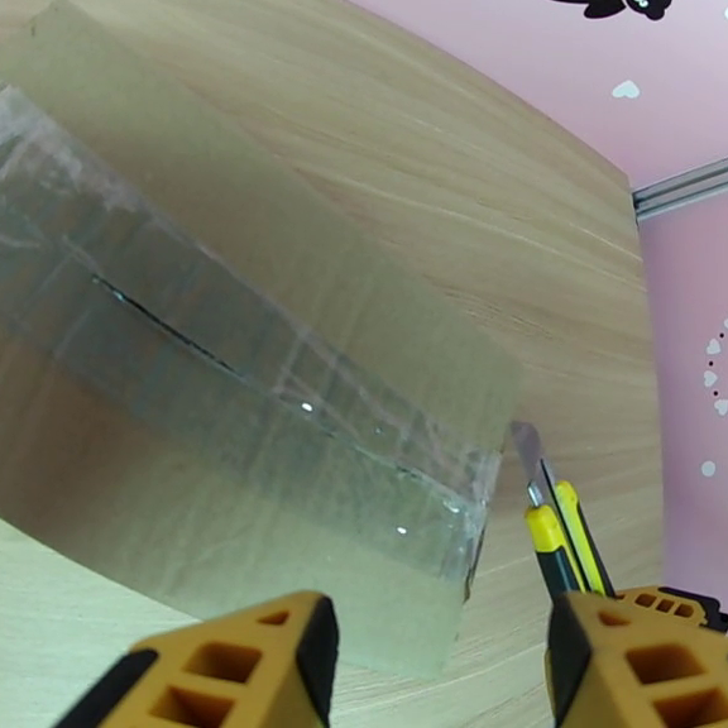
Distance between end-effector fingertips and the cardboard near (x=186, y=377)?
Distance is 3.4 in.
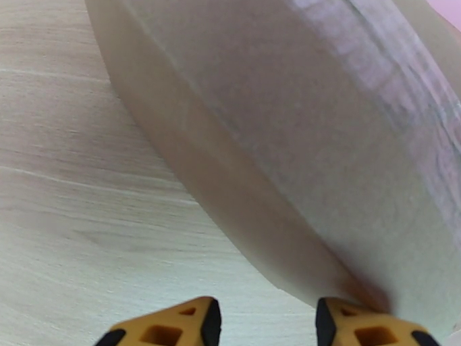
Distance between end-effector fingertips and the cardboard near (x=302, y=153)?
Distance is 2.3 in.
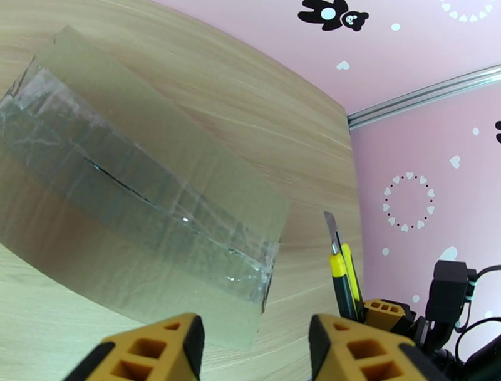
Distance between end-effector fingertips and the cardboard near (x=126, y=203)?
Distance is 3.7 in.
